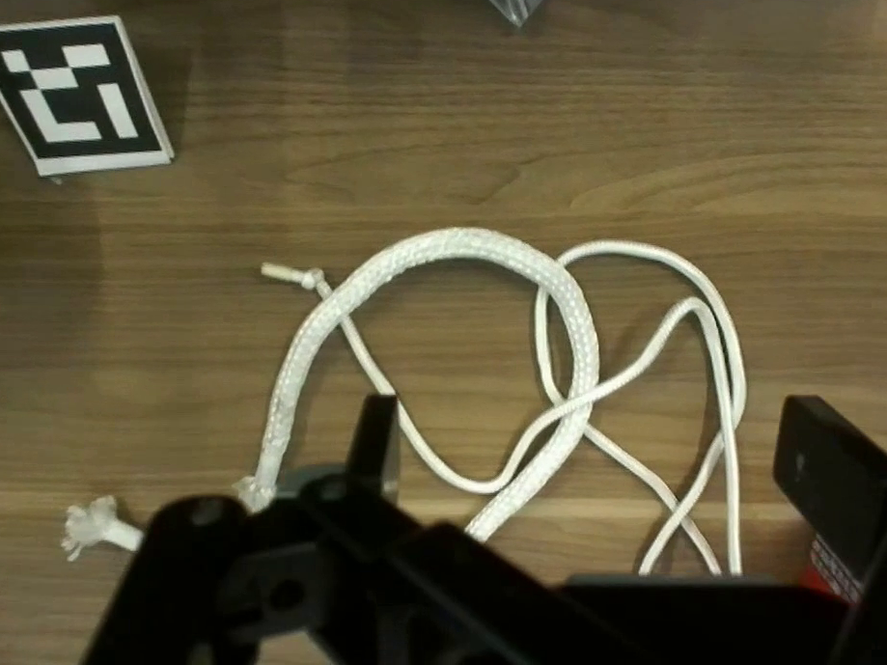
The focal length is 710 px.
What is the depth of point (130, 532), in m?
0.411
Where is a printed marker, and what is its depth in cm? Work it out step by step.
Position in the image: (69, 96)
Edges: (40, 22), (99, 170)
Size in pixels = sqrt((99 - 40)^2 + (170 - 22)^2) = 159 px
Actual size ≈ 6.7 cm
Depth = focal length * actual size / size in pixels = 710 * 6.7 / 159 = 29.9 cm
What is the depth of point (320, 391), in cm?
38.7
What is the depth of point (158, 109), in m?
0.332
